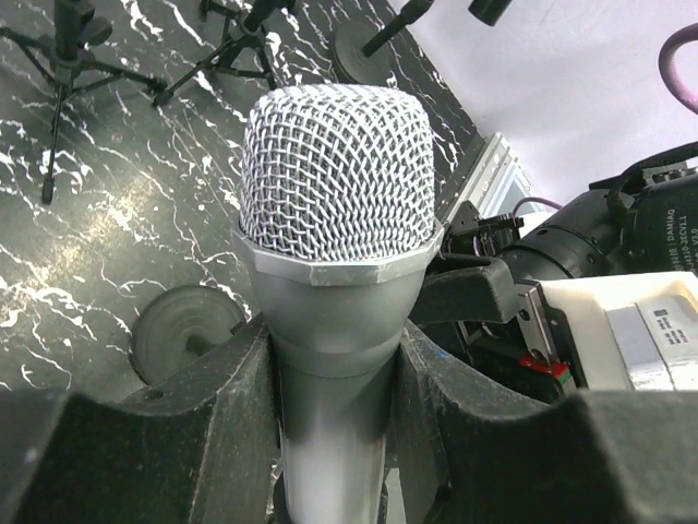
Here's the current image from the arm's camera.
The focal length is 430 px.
The surface at (x=411, y=138) is at a depth of 0.089 m.
The actual distance between the surface at (x=63, y=223) and the surface at (x=588, y=42) is close to 0.743 m.
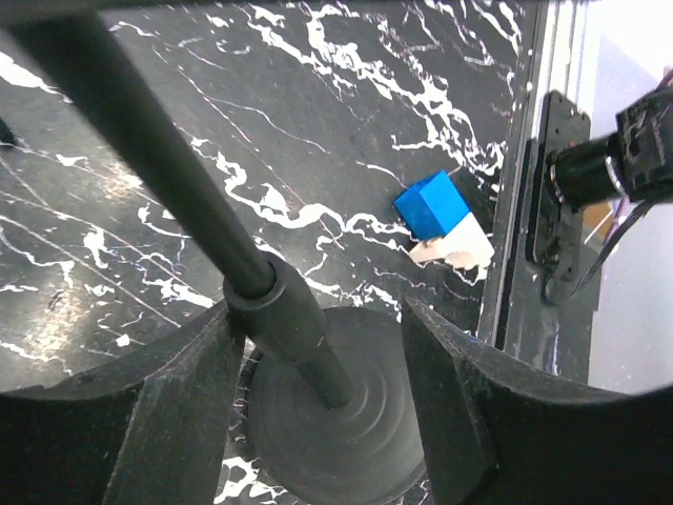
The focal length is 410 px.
The surface at (x=150, y=147) is at a depth of 0.065 m.
The actual distance between the surface at (x=512, y=59) and the surface at (x=651, y=349) is close to 0.362 m.
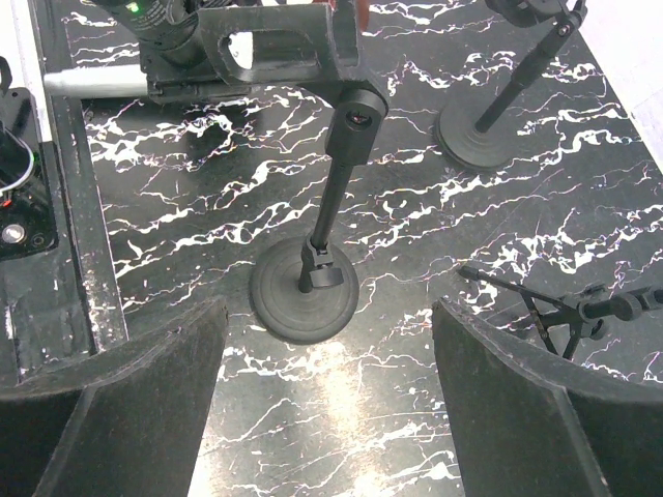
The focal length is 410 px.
The surface at (x=307, y=48) is at a depth of 0.137 m.
The actual distance between the surface at (x=135, y=197) and the surface at (x=491, y=328) is close to 0.427 m.
